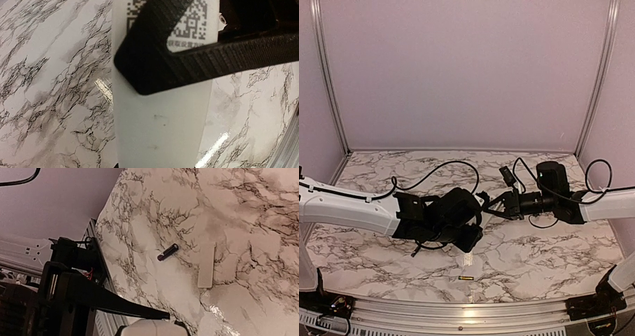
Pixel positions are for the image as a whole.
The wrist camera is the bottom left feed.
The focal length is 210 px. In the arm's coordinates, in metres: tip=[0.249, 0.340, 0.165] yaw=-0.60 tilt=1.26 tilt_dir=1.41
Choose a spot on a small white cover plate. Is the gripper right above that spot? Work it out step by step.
Small white cover plate: at (205, 265)
Going straight down, the gripper lands at: (273, 326)
Error right in the image ≈ -0.076 m
Error up in the image ≈ 0.096 m
Image right, in the arm's axes = (cos(yaw), sin(yaw)) = (cos(-0.60), sin(-0.60)) = (0.825, -0.565)
Image up, in the arm's axes = (-sin(yaw), cos(yaw)) = (0.565, 0.825)
Move = error right · image right + error up · image up = -0.076 · (0.825, -0.565) + 0.096 · (0.565, 0.825) = (-0.008, 0.122) m
Goal = tip + move = (0.249, 0.340) + (-0.008, 0.122) = (0.241, 0.462) m
Length of the move = √((-0.008)² + 0.122²) = 0.122 m
Lined up (within 0.02 m)? 0.122 ≥ 0.02, so no
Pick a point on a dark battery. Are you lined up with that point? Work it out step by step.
Dark battery: at (168, 253)
Going straight down, the gripper lands at: (273, 326)
Error right in the image ≈ -0.144 m
Error up in the image ≈ 0.140 m
Image right, in the arm's axes = (cos(yaw), sin(yaw)) = (cos(-0.60), sin(-0.60)) = (0.825, -0.565)
Image up, in the arm's axes = (-sin(yaw), cos(yaw)) = (0.565, 0.825)
Move = error right · image right + error up · image up = -0.144 · (0.825, -0.565) + 0.140 · (0.565, 0.825) = (-0.040, 0.197) m
Goal = tip + move = (0.249, 0.340) + (-0.040, 0.197) = (0.209, 0.537) m
Length of the move = √((-0.040)² + 0.197²) = 0.201 m
Lined up (within 0.02 m)? 0.201 ≥ 0.02, so no
